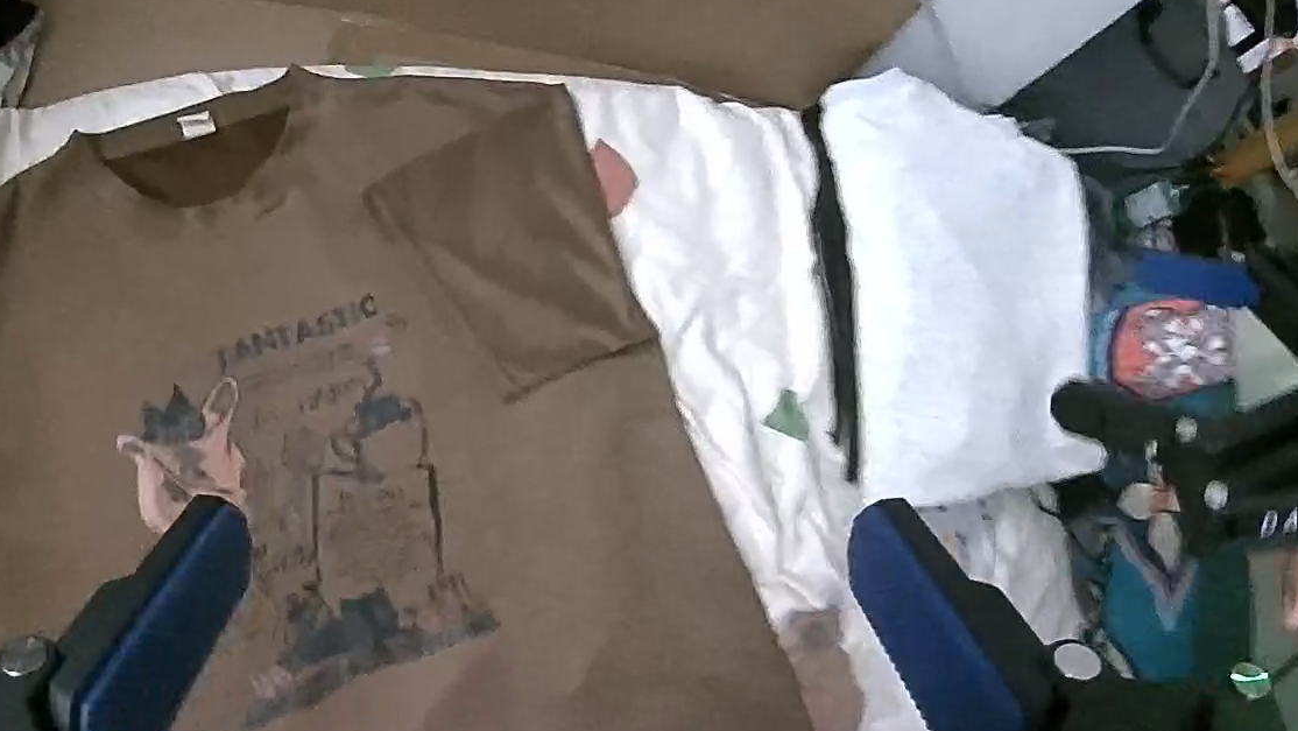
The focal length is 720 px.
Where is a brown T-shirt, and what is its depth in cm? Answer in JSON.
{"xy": [498, 682], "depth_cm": 44.1}
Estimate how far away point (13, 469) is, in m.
0.387
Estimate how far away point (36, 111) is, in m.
0.467
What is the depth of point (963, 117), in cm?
55.1
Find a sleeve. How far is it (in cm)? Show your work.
Position in the image: (503, 219)
Opposite edges: (462, 136), (560, 376)
Span in the image = sqrt((560 - 462)^2 + (376 - 136)^2) = 259 px
Actual span ≈ 20.1 cm
Depth = focal length * actual span / span in the image = 720 * 20.1 / 259 = 55.9 cm
